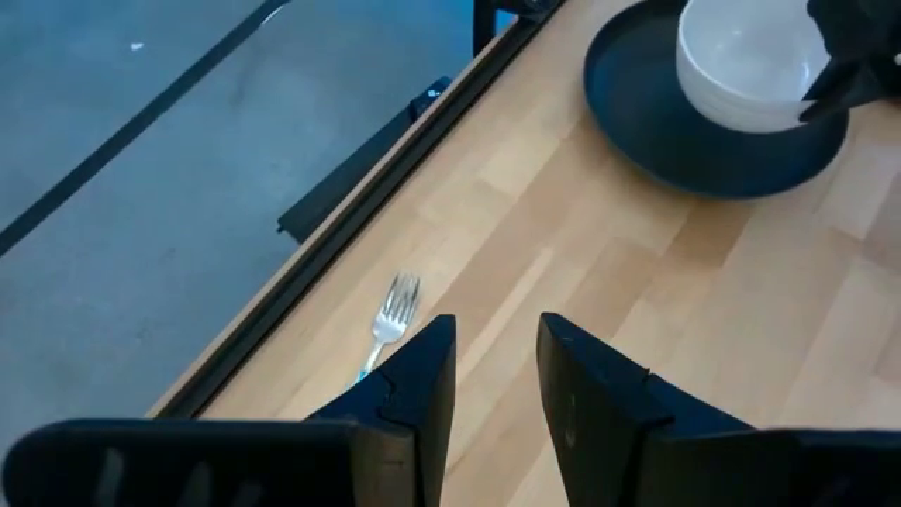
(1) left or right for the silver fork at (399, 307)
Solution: left
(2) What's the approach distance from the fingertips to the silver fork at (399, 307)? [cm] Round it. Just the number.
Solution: 27
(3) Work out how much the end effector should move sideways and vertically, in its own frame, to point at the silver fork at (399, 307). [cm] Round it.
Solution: 6 left, 12 down
